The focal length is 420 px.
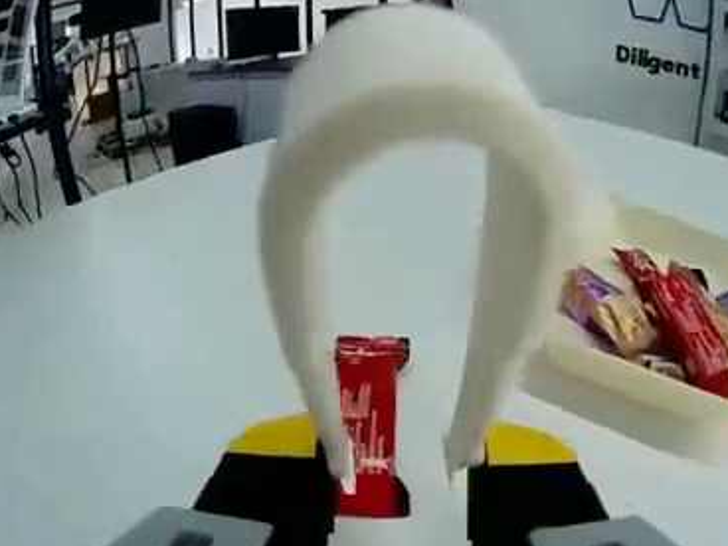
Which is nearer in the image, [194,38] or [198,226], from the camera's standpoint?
[198,226]

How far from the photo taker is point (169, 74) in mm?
3419

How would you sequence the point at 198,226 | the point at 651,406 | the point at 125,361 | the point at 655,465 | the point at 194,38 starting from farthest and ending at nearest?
1. the point at 194,38
2. the point at 198,226
3. the point at 125,361
4. the point at 651,406
5. the point at 655,465

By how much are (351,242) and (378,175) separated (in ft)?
0.50

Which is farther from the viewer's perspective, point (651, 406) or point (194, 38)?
point (194, 38)

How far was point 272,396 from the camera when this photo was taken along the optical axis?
200 mm

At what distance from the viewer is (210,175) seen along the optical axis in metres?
0.48

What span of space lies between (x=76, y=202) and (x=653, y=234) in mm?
859

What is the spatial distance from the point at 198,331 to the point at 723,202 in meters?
0.58

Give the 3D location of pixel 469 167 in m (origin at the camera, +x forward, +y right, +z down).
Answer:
(0.474, 0.126, -0.126)

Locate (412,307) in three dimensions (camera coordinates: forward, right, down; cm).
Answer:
(25.8, 3.0, 2.2)

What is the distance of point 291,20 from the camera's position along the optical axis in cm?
244.3

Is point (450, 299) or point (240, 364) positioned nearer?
point (240, 364)

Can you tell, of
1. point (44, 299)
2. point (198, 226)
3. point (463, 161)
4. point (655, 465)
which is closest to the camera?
point (655, 465)

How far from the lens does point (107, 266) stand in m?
0.30

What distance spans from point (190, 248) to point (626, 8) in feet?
7.89

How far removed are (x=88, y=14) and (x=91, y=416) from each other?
8.040 feet

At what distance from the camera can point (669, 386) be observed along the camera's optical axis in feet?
0.46

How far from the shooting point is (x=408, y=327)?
9.53 inches

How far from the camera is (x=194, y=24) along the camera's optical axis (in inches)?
182.03

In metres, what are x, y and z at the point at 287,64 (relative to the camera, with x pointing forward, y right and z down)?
(2.128, -0.453, -1.173)

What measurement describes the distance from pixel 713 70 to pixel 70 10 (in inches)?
261.44

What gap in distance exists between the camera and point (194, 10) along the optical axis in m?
4.57
